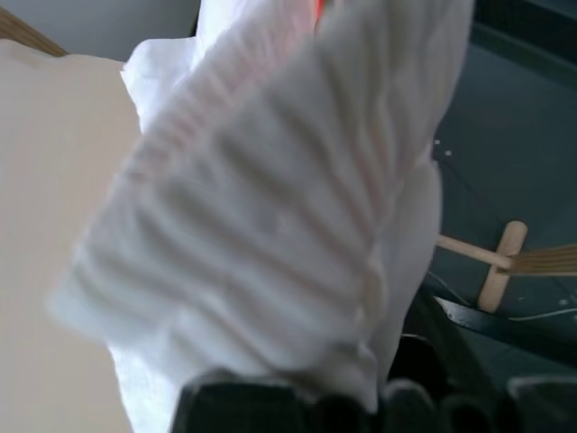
Prompt: Work out how far the spot at pixel (201, 349) is from the camera's viewpoint.
Response: 7.7 centimetres

Prompt: Estimate depth: the gathered waistband at (270, 225).
Response: 8.2 centimetres

Prompt: Check whether the spot at pixel (277, 267) lies at a greater depth than the spot at pixel (191, 418). True or false?
Response: True

Prompt: From the camera, how far is the spot at pixel (507, 402)?
Response: 5.1 centimetres

